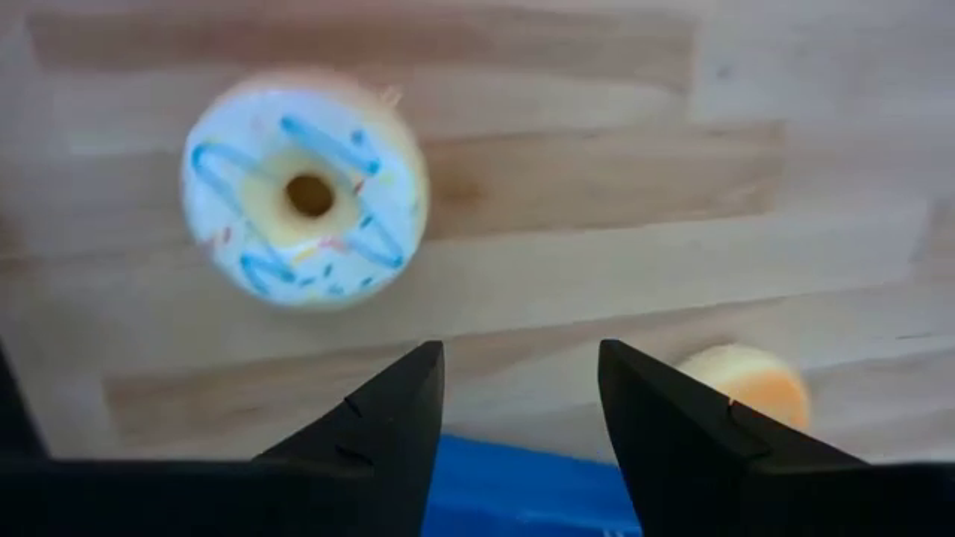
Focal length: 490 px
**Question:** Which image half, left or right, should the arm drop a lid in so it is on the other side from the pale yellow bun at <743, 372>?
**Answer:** Left.

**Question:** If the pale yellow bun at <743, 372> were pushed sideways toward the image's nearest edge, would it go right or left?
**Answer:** Right.

